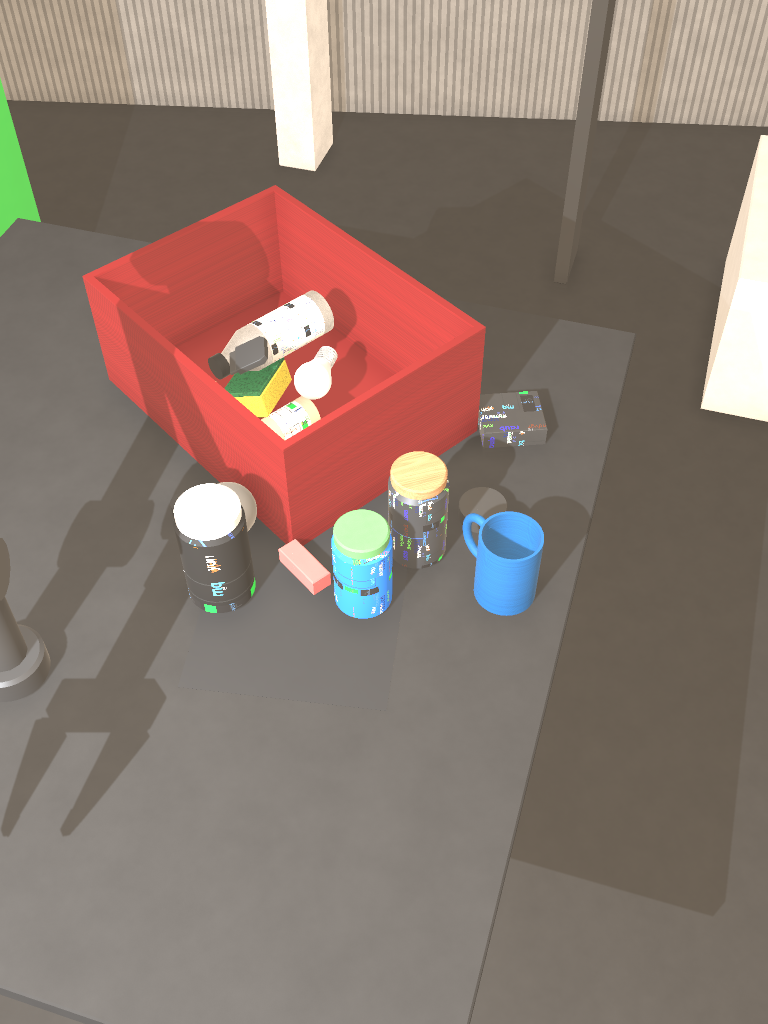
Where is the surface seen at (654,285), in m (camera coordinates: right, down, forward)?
(0.718, -0.601, 2.902)

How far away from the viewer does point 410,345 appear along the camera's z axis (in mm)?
1403

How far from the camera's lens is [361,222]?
3.098 meters

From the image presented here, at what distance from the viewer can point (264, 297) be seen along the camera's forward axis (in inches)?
61.86

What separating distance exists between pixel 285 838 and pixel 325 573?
304 mm

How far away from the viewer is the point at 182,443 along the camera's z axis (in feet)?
4.525

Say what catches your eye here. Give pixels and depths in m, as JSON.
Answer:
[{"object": "bulb", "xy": [316, 374], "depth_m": 1.347}]

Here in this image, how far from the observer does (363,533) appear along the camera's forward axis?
3.727 feet

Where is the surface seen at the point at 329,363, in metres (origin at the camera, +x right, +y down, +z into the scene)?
(-0.069, -0.188, 1.381)

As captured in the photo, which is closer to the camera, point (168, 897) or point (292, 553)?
point (168, 897)

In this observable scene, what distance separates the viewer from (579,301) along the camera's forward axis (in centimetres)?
286.0

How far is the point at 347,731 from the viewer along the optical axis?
1120 millimetres

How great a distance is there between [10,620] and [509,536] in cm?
53.3

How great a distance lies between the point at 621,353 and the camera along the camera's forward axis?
4.929 ft

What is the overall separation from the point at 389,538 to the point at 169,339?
0.529 metres

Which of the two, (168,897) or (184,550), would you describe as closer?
(168,897)

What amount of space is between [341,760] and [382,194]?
7.874 ft
